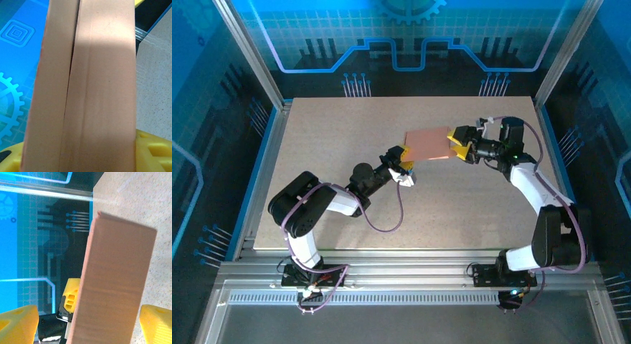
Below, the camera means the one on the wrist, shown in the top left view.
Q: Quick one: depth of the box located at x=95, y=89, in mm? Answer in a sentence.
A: The box located at x=95, y=89 appears at a camera distance of 74 mm.
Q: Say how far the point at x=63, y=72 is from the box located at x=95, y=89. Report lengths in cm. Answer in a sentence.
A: The vector from the point at x=63, y=72 to the box located at x=95, y=89 has a length of 1.9 cm.
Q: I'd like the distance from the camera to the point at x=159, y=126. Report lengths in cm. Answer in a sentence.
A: The depth of the point at x=159, y=126 is 30.9 cm.
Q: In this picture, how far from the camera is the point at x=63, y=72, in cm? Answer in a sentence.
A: The point at x=63, y=72 is at a depth of 7.1 cm.
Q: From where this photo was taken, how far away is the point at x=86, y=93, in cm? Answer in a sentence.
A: The point at x=86, y=93 appears at a camera distance of 7.3 cm.
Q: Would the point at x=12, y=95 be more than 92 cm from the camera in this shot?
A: no
